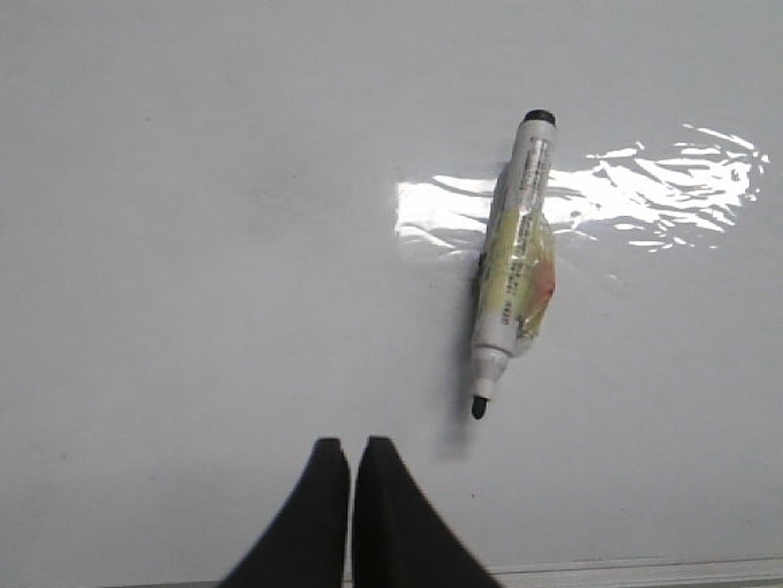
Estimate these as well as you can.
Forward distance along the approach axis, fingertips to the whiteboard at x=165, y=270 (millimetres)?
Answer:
162 millimetres.
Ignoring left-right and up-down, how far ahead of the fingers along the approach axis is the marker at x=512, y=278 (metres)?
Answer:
0.133 metres.
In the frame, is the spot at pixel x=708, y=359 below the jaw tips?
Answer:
Nope.
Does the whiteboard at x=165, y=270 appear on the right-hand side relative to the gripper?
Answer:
Nope.
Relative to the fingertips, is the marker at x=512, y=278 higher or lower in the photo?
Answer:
Higher.
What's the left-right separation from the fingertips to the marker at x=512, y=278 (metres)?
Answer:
0.061 metres to the right.
